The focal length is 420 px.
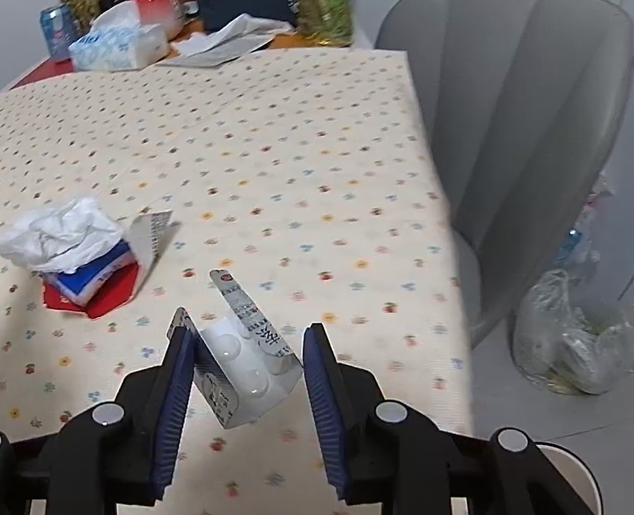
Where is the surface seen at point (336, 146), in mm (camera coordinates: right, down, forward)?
(20, -100, 370)

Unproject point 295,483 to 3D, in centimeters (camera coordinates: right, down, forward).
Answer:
(-0.6, 10.7, 17.7)

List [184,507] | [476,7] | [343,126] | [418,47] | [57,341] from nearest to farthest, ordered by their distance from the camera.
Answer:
[184,507] → [57,341] → [343,126] → [476,7] → [418,47]

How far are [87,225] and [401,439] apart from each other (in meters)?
0.237

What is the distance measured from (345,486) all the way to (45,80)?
719 mm

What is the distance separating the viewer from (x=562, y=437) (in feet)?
2.817

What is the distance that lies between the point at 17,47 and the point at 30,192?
969mm

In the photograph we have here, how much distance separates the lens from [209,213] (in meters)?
0.306

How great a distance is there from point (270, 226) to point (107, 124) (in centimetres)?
26.9

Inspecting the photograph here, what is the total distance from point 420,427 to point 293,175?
28.5 centimetres

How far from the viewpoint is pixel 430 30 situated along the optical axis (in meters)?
0.626

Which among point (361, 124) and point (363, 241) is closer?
point (363, 241)

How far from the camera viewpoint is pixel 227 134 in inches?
15.27

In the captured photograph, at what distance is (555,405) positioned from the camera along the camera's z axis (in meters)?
0.922

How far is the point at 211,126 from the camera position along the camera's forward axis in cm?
39.8

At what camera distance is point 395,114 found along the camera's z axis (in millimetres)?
419

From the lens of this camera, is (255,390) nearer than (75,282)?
Yes

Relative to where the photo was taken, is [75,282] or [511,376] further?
[511,376]

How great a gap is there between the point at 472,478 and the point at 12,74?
1.405 meters

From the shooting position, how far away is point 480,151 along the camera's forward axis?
652mm

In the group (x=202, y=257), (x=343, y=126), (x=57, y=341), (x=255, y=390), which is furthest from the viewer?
(x=343, y=126)

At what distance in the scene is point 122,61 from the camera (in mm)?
510

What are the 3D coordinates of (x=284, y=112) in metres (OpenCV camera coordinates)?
(-0.032, -0.152, 0.417)
